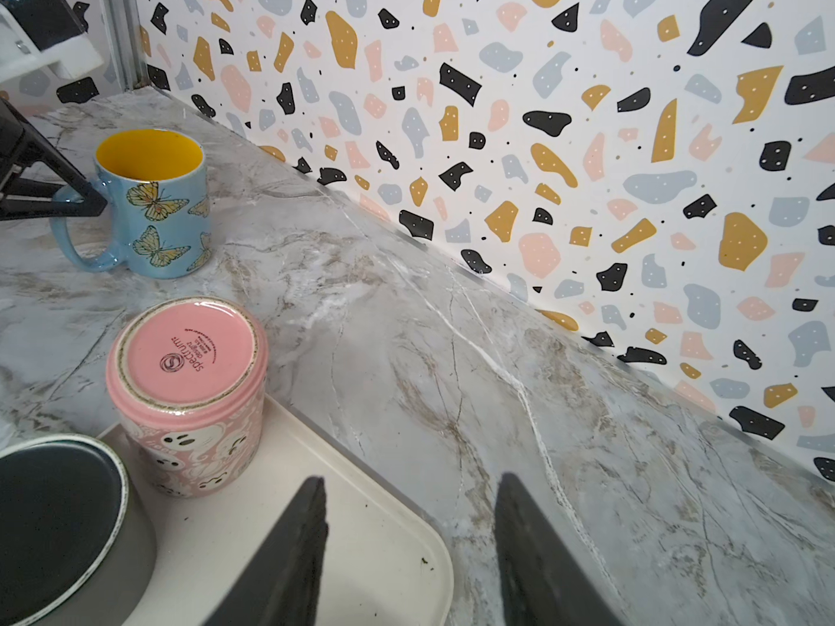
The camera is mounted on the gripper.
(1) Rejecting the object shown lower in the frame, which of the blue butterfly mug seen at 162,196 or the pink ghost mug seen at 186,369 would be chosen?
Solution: The blue butterfly mug
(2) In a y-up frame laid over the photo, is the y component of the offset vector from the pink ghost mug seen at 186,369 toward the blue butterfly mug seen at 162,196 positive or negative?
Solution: Positive
